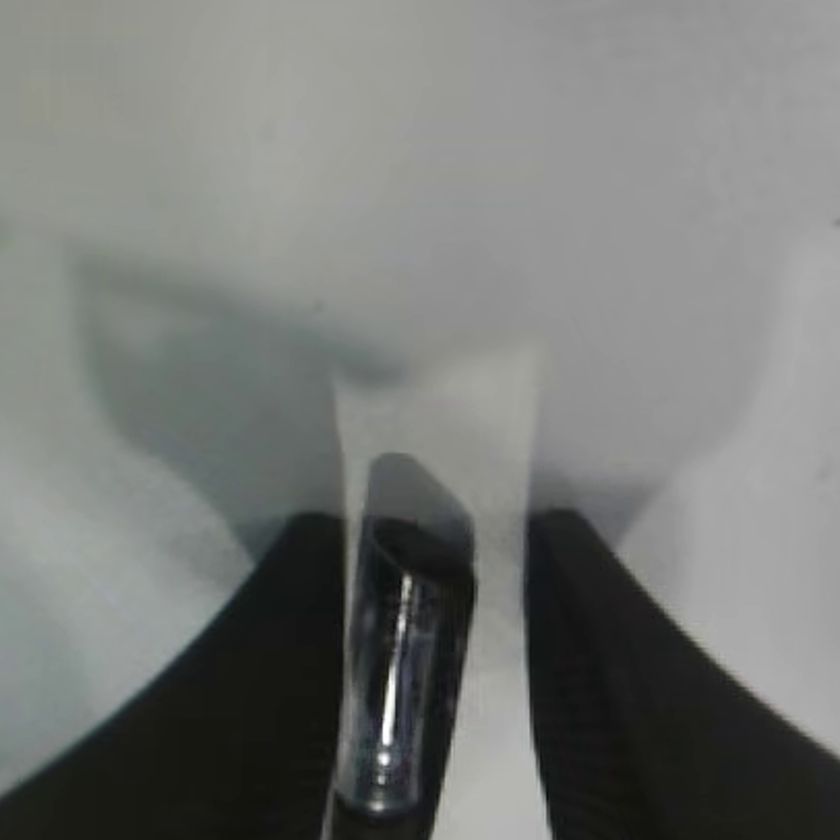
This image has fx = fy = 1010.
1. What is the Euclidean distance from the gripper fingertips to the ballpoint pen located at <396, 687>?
0.6 inches away.
